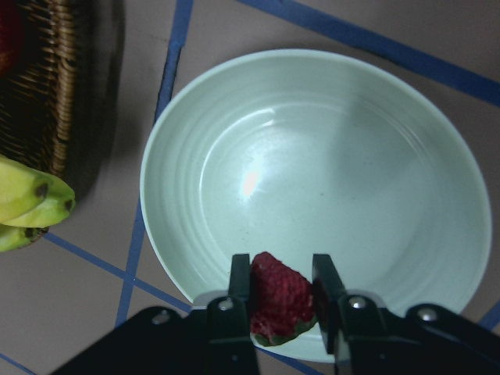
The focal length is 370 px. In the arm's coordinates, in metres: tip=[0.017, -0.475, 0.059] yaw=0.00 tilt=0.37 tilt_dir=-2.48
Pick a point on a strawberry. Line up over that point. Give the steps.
Strawberry: at (282, 312)
Going straight down, the gripper lands at: (282, 275)
Offset right in the picture ≈ 0.007 m
Offset up in the picture ≈ 0.004 m
Picture right, in the arm's axes = (cos(yaw), sin(yaw)) = (cos(0.00), sin(0.00)) = (1.000, 0.000)
Picture up, in the arm's axes = (-sin(yaw), cos(yaw)) = (0.000, 1.000)
Move = offset right × picture right + offset up × picture up = 0.007 × (1.000, 0.000) + 0.004 × (0.000, 1.000) = (0.007, 0.004) m
Target = tip + move = (0.017, -0.475) + (0.007, 0.004) = (0.024, -0.471) m
Distance to move = √(0.007² + 0.004²) = 0.008 m
Already lined up (within 0.02 m)? 0.008 < 0.02, so yes
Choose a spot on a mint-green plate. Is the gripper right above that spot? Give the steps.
Mint-green plate: at (294, 154)
Going straight down, the gripper lands at: (282, 275)
Offset right in the picture ≈ -0.010 m, after correcting for the viewing angle (in raw pixels, the point is right of the landing spot)
Offset up in the picture ≈ 0.032 m
Picture right, in the arm's axes = (cos(yaw), sin(yaw)) = (cos(0.00), sin(0.00)) = (1.000, 0.000)
Picture up, in the arm's axes = (-sin(yaw), cos(yaw)) = (0.000, 1.000)
Move = offset right × picture right + offset up × picture up = -0.010 × (1.000, 0.000) + 0.032 × (0.000, 1.000) = (-0.010, 0.032) m
Target = tip + move = (0.017, -0.475) + (-0.010, 0.032) = (0.007, -0.443) m
Distance to move = √((-0.010)² + 0.032²) = 0.034 m
Lined up (within 0.02 m)? 0.034 ≥ 0.02, so no
